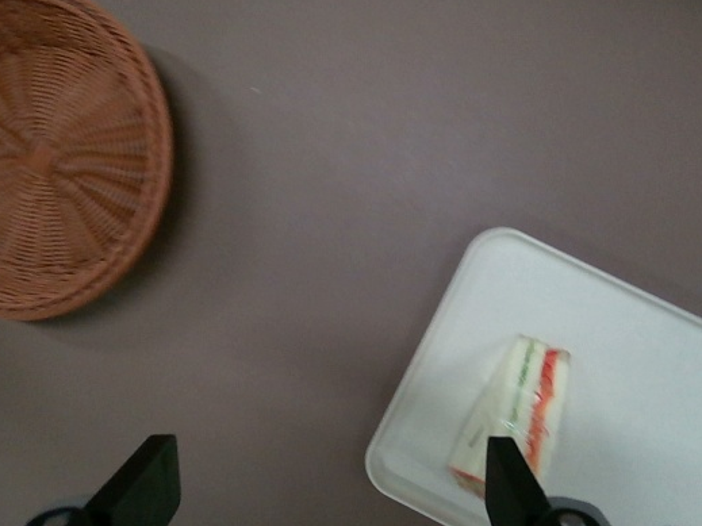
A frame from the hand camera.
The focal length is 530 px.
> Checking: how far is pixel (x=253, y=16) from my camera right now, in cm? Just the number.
49.3
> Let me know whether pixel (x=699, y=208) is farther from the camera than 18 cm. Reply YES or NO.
YES
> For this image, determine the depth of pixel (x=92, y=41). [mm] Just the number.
483
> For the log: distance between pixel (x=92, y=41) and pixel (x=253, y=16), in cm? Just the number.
14.5
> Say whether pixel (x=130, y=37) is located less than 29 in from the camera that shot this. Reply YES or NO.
YES
